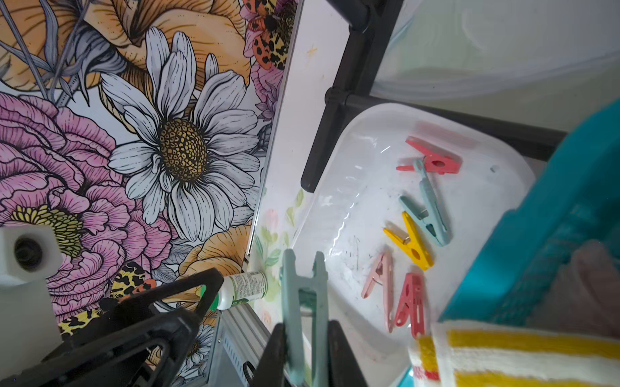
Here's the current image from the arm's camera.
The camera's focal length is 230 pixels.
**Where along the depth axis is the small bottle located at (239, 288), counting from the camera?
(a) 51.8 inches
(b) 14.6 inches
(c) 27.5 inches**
b

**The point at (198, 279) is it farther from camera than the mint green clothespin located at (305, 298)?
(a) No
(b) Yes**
b

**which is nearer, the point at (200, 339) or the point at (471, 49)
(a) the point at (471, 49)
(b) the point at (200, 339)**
a

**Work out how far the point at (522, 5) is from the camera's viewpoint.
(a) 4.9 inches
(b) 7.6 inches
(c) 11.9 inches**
b

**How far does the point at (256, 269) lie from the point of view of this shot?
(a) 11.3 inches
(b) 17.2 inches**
b

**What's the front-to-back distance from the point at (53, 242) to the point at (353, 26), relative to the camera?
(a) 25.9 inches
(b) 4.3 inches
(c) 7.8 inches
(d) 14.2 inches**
b

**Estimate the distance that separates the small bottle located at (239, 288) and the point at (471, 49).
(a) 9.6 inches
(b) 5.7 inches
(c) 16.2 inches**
c

